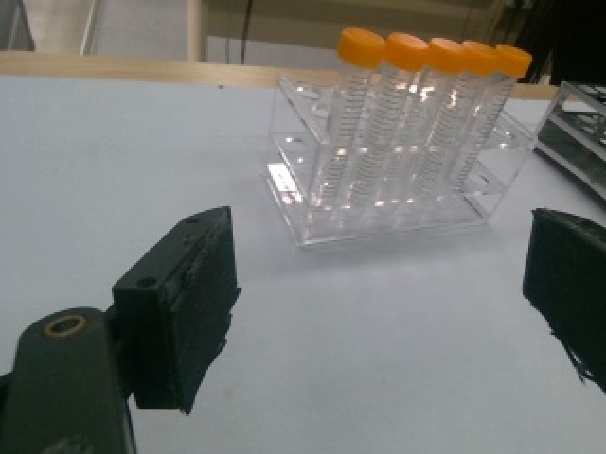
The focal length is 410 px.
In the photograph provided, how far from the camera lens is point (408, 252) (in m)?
0.26

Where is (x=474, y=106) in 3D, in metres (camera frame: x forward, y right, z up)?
(0.228, 0.098, 0.069)

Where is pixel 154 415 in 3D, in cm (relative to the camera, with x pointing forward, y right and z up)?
(16.6, -5.8, -7.4)

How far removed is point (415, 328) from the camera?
8.58 inches

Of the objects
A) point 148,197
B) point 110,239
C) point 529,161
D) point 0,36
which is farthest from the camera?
point 0,36

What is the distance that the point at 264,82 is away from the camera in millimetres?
468

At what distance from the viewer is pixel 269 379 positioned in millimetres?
184

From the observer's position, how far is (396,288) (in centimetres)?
23.7

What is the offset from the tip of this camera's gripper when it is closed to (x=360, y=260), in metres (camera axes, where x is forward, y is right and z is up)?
(0.140, 0.016, -0.018)

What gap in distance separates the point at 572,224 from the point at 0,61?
0.48 metres

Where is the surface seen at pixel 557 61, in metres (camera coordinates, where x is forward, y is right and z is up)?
(1.349, 0.884, 0.577)

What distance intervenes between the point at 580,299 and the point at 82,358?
0.09 metres

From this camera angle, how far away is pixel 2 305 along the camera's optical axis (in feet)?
0.63

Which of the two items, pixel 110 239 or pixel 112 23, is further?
pixel 112 23

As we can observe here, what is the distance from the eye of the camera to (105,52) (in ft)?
6.58

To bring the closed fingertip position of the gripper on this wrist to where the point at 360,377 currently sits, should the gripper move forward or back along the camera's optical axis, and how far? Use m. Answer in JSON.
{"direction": "forward", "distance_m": 0.081}

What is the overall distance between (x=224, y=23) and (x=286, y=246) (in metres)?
1.41

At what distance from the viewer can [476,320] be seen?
228 millimetres

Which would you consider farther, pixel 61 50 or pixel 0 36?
pixel 61 50

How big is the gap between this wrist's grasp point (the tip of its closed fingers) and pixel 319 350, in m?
0.11

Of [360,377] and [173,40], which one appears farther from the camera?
[173,40]

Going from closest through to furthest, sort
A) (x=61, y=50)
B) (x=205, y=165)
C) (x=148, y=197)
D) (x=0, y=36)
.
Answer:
(x=148, y=197), (x=205, y=165), (x=0, y=36), (x=61, y=50)

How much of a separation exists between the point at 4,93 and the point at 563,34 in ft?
5.20

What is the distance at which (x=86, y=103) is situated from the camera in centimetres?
33.0

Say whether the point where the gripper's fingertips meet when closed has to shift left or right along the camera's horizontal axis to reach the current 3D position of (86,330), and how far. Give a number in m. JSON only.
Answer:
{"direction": "left", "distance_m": 0.052}

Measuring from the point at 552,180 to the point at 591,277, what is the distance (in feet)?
1.15

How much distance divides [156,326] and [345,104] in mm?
158
